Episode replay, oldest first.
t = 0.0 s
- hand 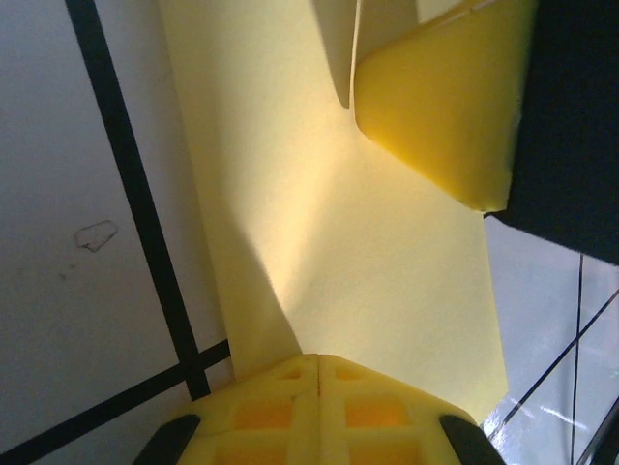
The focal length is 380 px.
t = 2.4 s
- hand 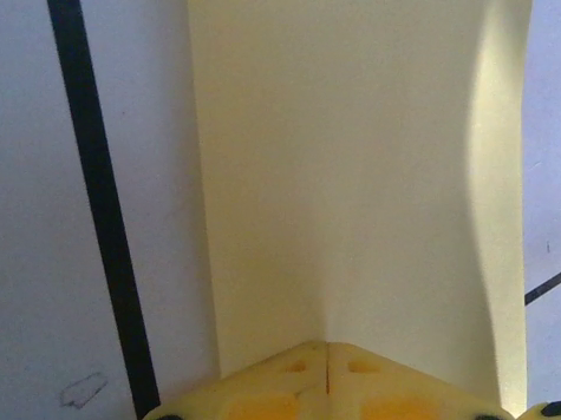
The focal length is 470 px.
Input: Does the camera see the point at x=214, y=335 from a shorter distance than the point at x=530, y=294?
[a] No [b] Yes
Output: [b]
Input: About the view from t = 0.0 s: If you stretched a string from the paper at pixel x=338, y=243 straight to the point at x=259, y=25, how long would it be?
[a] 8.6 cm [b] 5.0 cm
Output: [b]
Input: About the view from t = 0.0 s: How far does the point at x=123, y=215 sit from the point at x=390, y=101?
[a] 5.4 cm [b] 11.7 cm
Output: [a]
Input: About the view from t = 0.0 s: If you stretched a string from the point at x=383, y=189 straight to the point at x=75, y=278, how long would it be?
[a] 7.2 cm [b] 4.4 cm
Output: [a]
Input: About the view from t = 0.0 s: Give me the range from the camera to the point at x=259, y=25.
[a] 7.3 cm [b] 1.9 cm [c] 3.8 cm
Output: [a]
